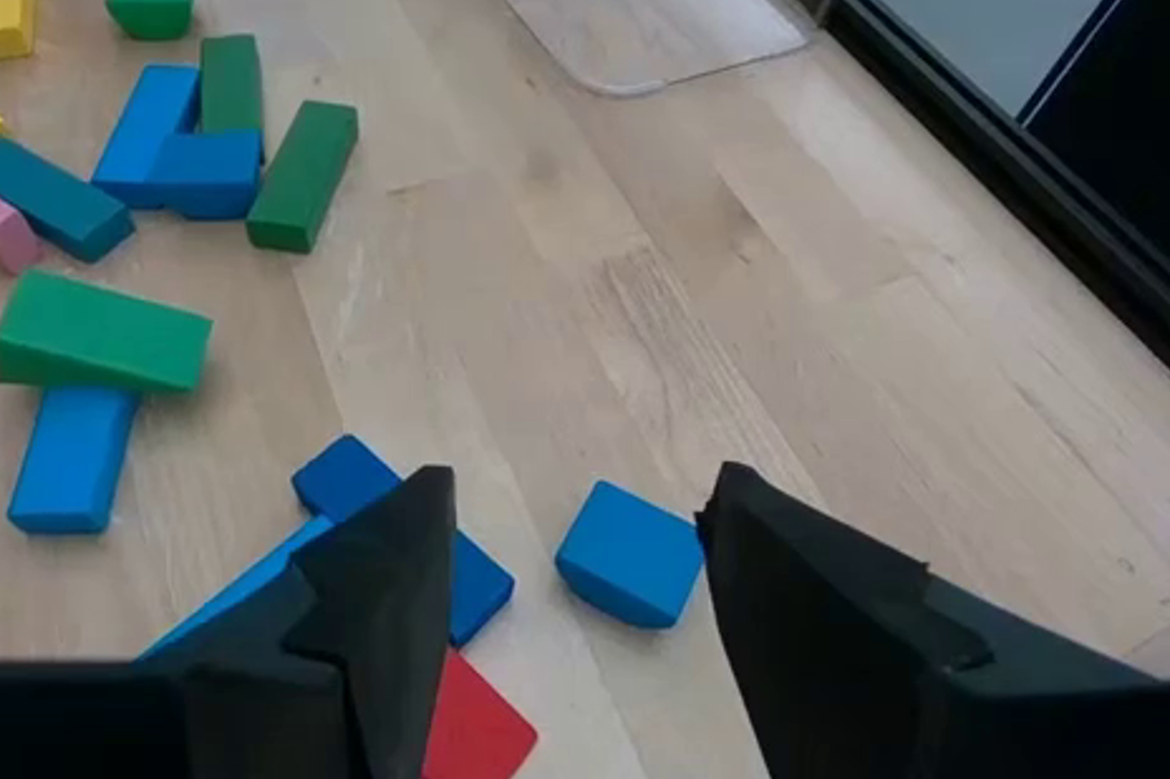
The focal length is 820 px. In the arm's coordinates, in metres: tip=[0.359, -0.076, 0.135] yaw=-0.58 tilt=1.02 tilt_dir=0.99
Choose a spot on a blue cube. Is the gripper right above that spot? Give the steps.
Blue cube: at (629, 553)
Spot straight below the gripper: (550, 746)
Gap right in the image ≈ 0.024 m
Gap up in the image ≈ 0.048 m
Image right, in the arm's axes = (cos(yaw), sin(yaw)) = (cos(-0.58), sin(-0.58)) = (0.836, -0.548)
Image up, in the arm's axes = (-sin(yaw), cos(yaw)) = (0.548, 0.836)
Move = gap right · image right + gap up · image up = 0.024 · (0.836, -0.548) + 0.048 · (0.548, 0.836) = (0.046, 0.027) m
Goal = tip + move = (0.359, -0.076) + (0.046, 0.027) = (0.405, -0.049) m
Length of the move = √(0.046² + 0.027²) = 0.053 m
Lined up (within 0.02 m)? 0.053 ≥ 0.02, so no
